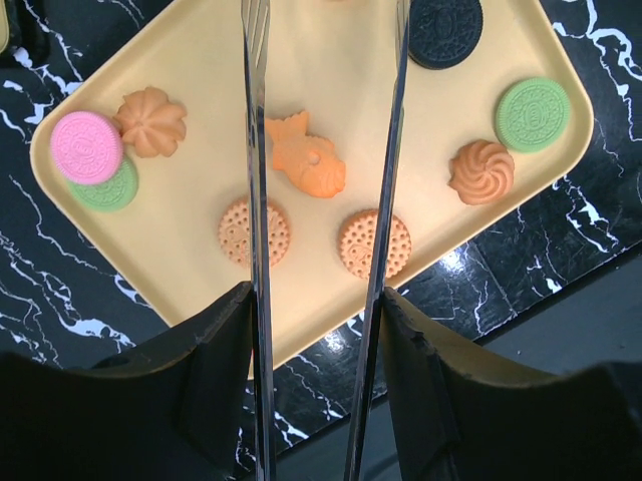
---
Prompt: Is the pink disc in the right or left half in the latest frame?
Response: left

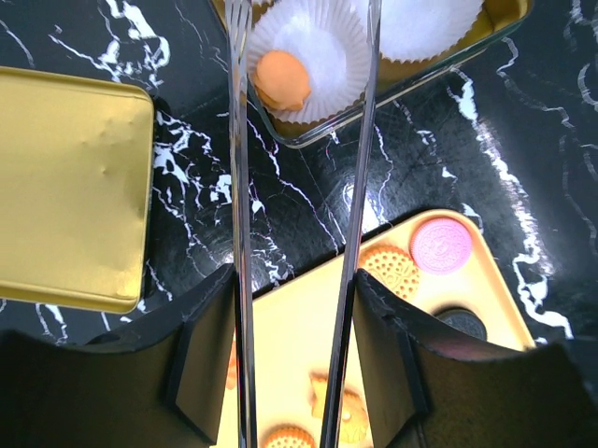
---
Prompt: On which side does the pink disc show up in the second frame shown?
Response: right

